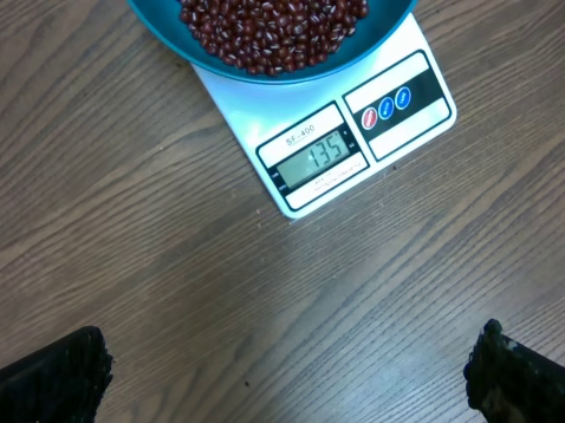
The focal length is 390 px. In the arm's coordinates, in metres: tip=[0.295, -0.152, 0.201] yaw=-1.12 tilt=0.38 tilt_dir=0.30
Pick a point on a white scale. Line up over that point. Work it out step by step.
White scale: pixel (325, 129)
Spot straight below the gripper: (279, 235)
Offset right in the picture: about 0.033 m
Offset up in the picture: about 0.080 m
Picture right, in the arm's axes = (cos(yaw), sin(yaw)) = (cos(-1.12), sin(-1.12)) = (0.436, -0.900)
Picture up, in the arm's axes = (-sin(yaw), cos(yaw)) = (0.900, 0.436)
Move = offset right * picture right + offset up * picture up = 0.033 * (0.436, -0.900) + 0.080 * (0.900, 0.436) = (0.086, 0.005) m
Target = tip + move = (0.295, -0.152) + (0.086, 0.005) = (0.381, -0.147) m
Distance to move = sqrt(0.086^2 + 0.005^2) = 0.086 m
Lined up before the move (within 0.02 m)? 0.086 >= 0.02, so no
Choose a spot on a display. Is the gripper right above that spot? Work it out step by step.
Display: pixel (320, 155)
Spot straight below the gripper: (279, 235)
Offset right in the picture: about 0.030 m
Offset up in the picture: about 0.062 m
Picture right, in the arm's axes = (cos(yaw), sin(yaw)) = (cos(-1.12), sin(-1.12)) = (0.436, -0.900)
Picture up, in the arm's axes = (-sin(yaw), cos(yaw)) = (0.900, 0.436)
Move = offset right * picture right + offset up * picture up = 0.030 * (0.436, -0.900) + 0.062 * (0.900, 0.436) = (0.069, 0.000) m
Target = tip + move = (0.295, -0.152) + (0.069, 0.000) = (0.364, -0.152) m
Distance to move = sqrt(0.069^2 + 0.000^2) = 0.069 m
Lined up (within 0.02 m)? 0.069 >= 0.02, so no
